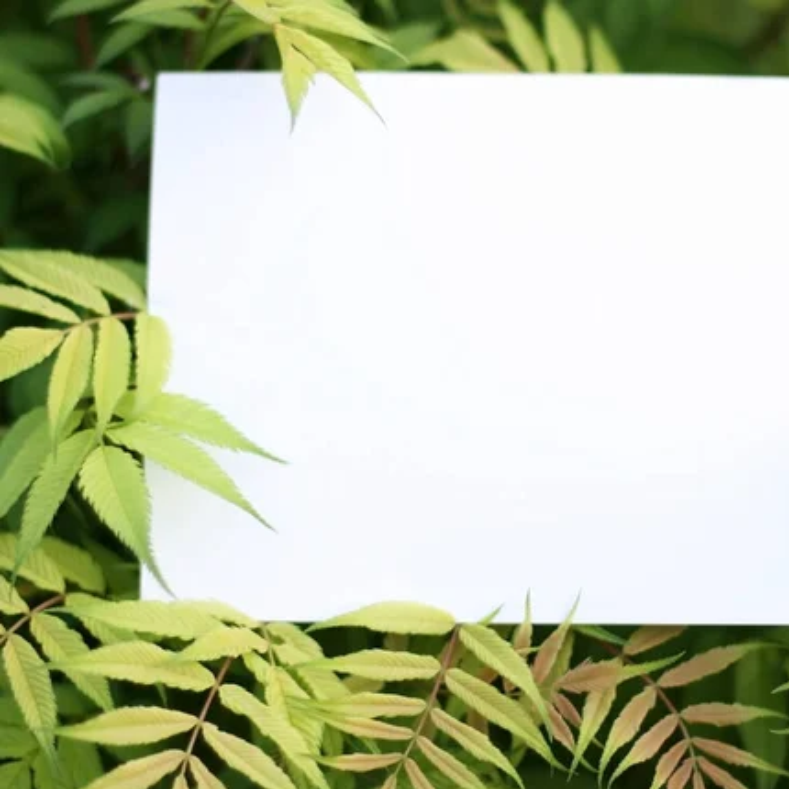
How wide must the gripper open to fit around the light green leaf at column 140, row 666, in mm? Answer in JSON. Answer: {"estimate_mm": 15}
In the real world, how wide is the yellow-green leaf at column 131, row 727, in mm? Answer in JSON. Answer: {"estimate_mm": 12}
Work out how far the leaf stem at column 208, row 707 is from the camera's viewpoint. In mm, please. Answer in JSON. Answer: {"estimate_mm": 582}
